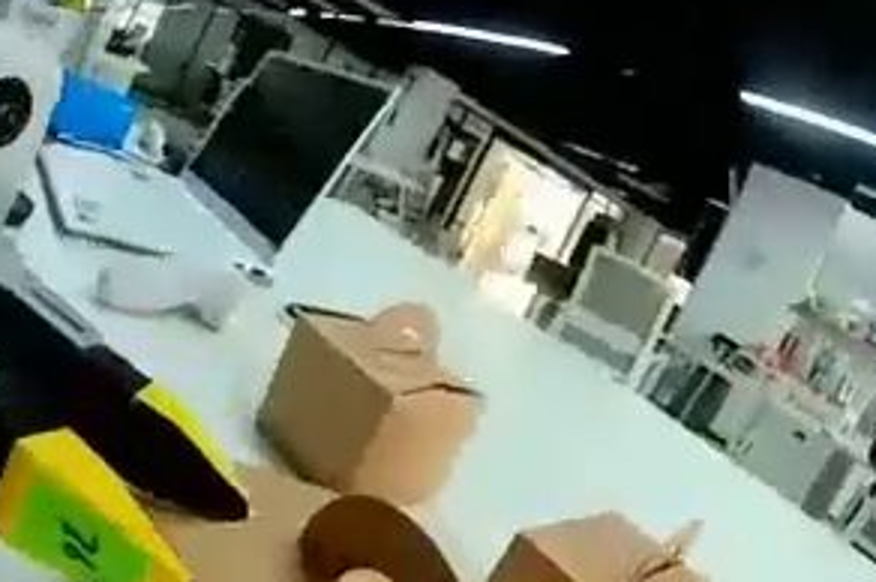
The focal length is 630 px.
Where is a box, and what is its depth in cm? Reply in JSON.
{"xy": [364, 412], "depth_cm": 33.9}
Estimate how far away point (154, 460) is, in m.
0.17
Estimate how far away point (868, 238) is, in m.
3.43
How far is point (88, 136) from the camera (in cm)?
92.5
